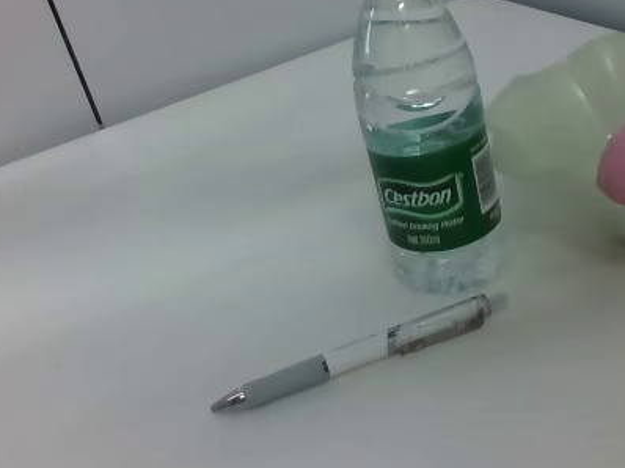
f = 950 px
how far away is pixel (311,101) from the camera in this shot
Around 78.3 centimetres
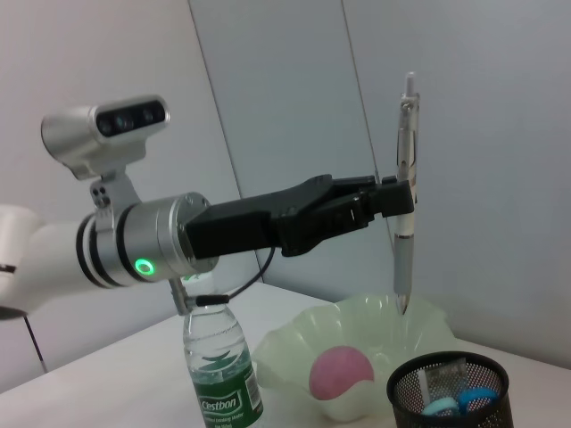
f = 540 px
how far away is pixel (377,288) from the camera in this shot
Around 75.2 centimetres
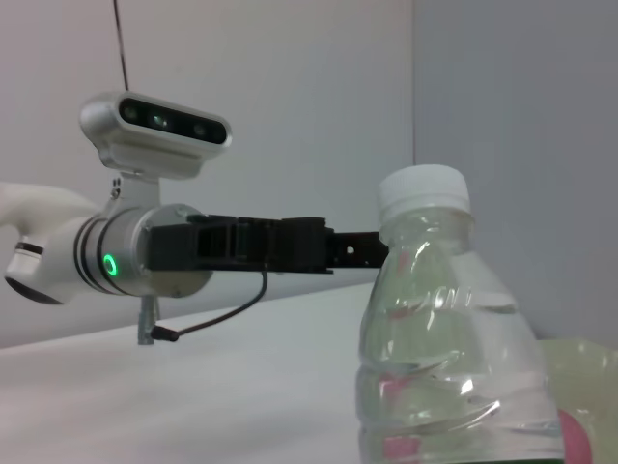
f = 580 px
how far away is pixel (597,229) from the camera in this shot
Around 57.4 centimetres
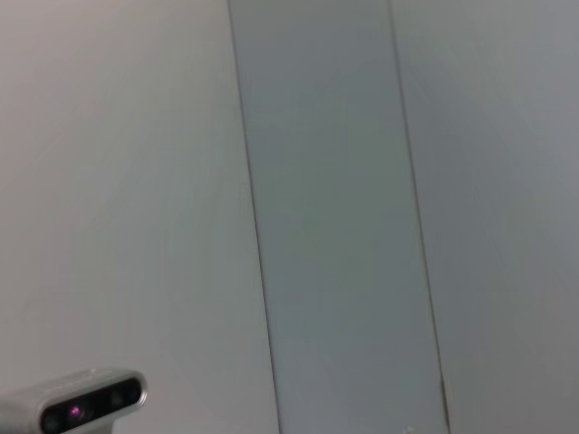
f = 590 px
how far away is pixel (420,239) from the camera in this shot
Around 60.3 centimetres
